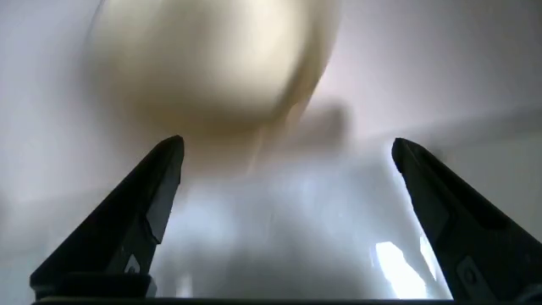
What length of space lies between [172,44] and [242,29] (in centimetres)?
5.7

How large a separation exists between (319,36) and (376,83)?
0.054 metres

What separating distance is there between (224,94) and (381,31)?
0.399 ft

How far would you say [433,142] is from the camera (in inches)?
7.18

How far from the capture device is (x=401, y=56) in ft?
0.635

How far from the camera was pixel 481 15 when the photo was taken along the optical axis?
0.188 metres

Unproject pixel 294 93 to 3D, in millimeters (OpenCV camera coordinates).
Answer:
(18, -43, 203)

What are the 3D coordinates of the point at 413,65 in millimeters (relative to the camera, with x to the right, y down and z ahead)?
(102, -61, 193)

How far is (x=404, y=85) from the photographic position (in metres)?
0.193

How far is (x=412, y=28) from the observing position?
0.192 m

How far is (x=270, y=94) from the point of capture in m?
0.205

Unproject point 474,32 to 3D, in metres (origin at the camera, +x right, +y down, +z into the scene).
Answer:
(0.142, -0.083, 0.188)

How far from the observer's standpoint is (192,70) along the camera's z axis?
0.699ft

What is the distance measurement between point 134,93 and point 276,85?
0.360ft

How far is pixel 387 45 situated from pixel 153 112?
0.585ft

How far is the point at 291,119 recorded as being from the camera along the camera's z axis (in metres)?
0.201

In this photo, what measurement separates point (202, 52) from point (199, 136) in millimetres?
66

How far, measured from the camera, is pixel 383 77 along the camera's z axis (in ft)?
0.639
